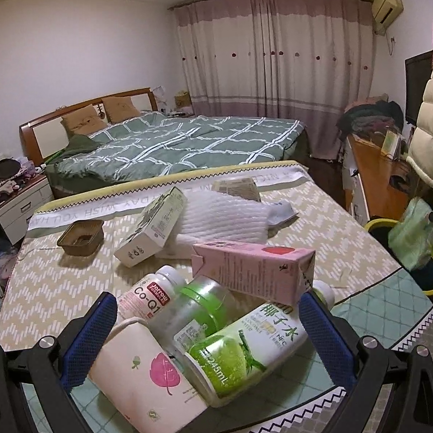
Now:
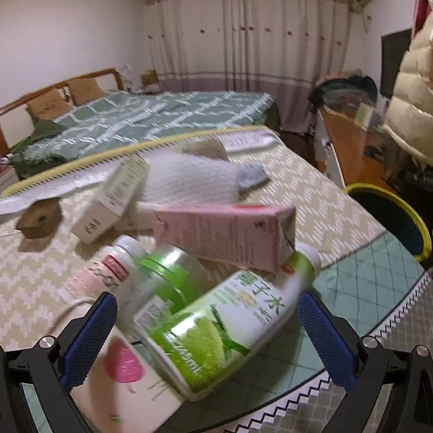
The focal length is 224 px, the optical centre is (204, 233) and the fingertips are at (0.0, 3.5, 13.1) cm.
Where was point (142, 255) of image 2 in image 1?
[181, 284]
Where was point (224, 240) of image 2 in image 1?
[253, 278]
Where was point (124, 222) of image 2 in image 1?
[164, 252]
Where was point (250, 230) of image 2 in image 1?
[275, 272]
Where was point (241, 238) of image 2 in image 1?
[267, 277]
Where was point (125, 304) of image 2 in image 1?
[166, 325]
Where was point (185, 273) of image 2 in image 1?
[218, 302]
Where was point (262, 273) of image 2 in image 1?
[283, 306]
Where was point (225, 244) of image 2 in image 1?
[254, 281]
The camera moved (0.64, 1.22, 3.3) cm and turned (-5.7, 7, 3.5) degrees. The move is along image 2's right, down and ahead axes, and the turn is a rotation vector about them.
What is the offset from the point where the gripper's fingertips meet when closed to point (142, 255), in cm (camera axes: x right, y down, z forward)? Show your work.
In image 1: (181, 284)
Lens distortion: too large to triangulate
Depth by eye ≈ 18.7 cm
Right of the camera ≈ -5.4 cm
Down from the camera ≈ 1.9 cm
Offset = (right, down, depth) - fingertips = (-5.4, 1.9, 18.7) - (0.0, 3.5, 13.1) = (-5.4, -1.6, 5.6) cm
If I closed now, would that point be between the fingertips? no
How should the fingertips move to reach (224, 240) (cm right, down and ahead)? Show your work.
In image 1: (253, 278)
Lens distortion: too large to triangulate
Depth by eye ≈ 16.3 cm
Right of the camera = (x - centre x) × depth / focal length = (224 - 204) × 16.3 / 224 = 1.5 cm
Down from the camera = (y - centre y) × depth / focal length = (240 - 233) × 16.3 / 224 = 0.5 cm
Offset = (right, down, depth) - fingertips = (1.5, 0.5, 16.3) - (0.0, 3.5, 13.1) = (1.5, -3.0, 3.2) cm
If I closed now, would that point be between the fingertips? no
